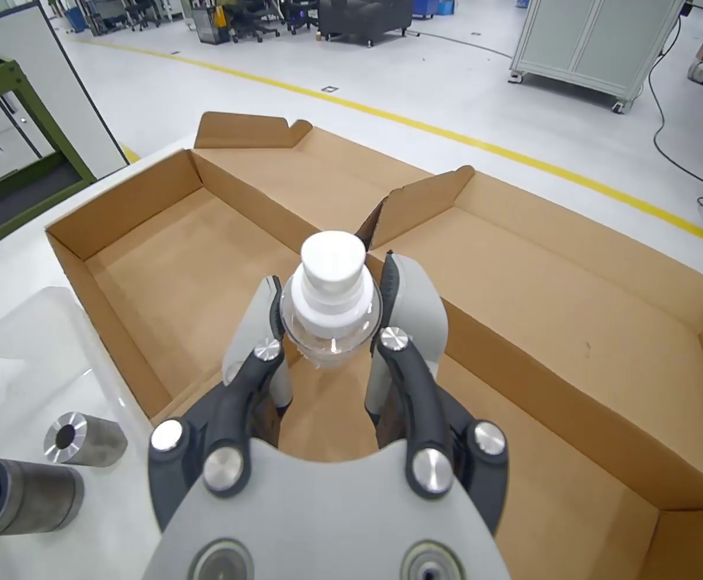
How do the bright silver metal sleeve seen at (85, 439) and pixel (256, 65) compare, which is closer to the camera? bright silver metal sleeve seen at (85, 439)
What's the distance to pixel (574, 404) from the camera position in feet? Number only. 0.7
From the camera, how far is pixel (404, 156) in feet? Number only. 5.2
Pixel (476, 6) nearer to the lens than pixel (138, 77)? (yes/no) No.
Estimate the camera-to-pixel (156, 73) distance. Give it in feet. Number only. 8.7
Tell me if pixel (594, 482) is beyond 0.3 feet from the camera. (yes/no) Yes.
